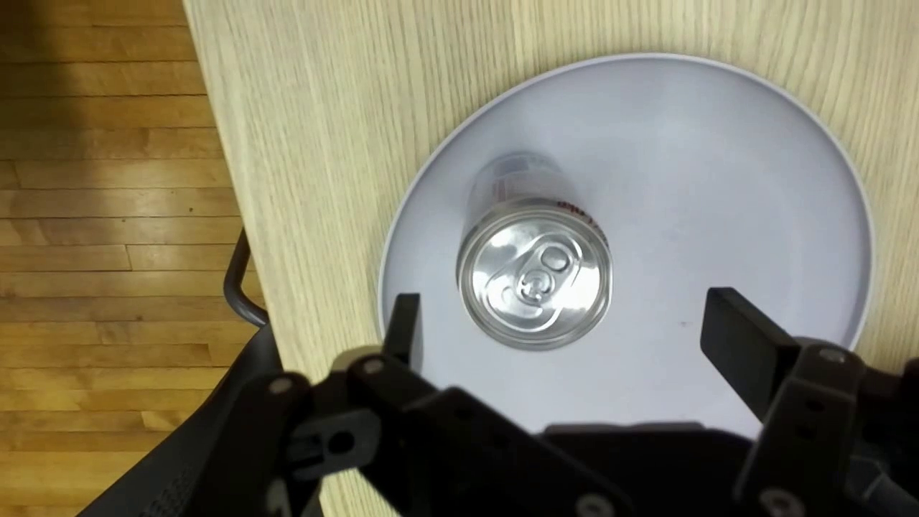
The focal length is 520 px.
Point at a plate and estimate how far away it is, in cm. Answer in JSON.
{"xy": [709, 169], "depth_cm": 27.2}
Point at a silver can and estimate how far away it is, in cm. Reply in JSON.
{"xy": [534, 263], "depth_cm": 18.0}
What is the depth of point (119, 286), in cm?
111.9
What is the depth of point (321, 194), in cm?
28.4
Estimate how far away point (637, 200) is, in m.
0.279
